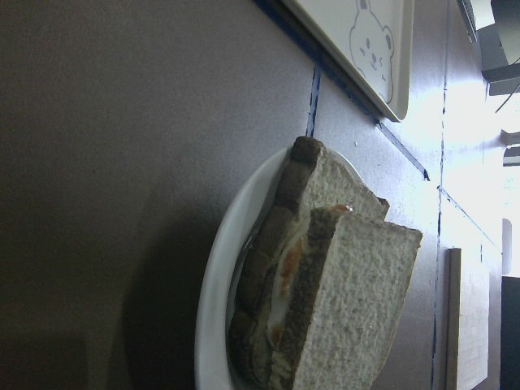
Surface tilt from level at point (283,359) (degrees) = 89
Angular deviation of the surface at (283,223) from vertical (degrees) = 22
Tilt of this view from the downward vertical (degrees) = 51
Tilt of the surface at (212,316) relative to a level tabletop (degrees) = 11
